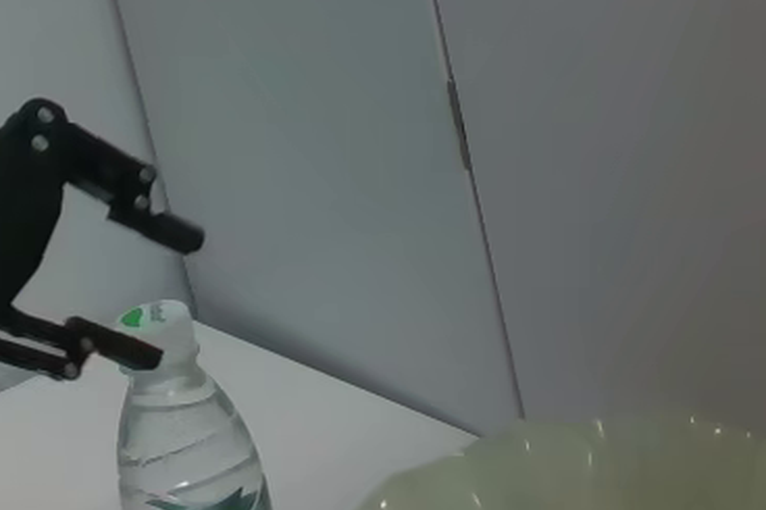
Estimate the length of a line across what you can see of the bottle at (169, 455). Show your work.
True size ≈ 5.4 cm
Endpoints: (118, 467), (250, 438)
Size in pixels = √((250 - 118)² + (467 - 438)²) = 135 px
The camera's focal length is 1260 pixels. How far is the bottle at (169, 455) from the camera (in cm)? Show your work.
Depth = focal length · true size / size in pixels = 1260 · 5.4 / 135 = 50.4 cm
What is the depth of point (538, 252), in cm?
60.8
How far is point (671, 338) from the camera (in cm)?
54.9
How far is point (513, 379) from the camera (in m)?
0.660
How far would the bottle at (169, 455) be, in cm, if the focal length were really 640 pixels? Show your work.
Depth = focal length · true size / size in pixels = 640 · 5.4 / 135 = 25.6 cm
